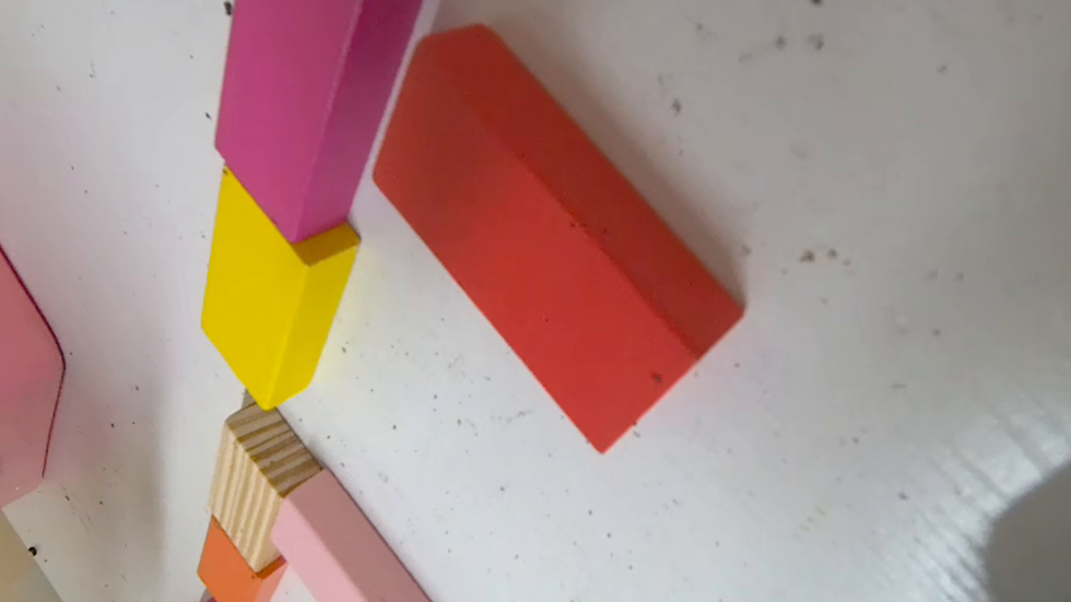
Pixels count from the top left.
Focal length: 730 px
Can you tell whether the red block near x=526, y=211 is broader than 10 millimeters?
Options: No | Yes
Yes
Could you check which is nearer to the camera, the red block near x=526, y=211 or the yellow block near x=278, y=284?
Options: the red block | the yellow block
the red block
Give an estimate of the overall length of the red block near x=526, y=211.
Options: 36 millimeters | 59 millimeters
59 millimeters
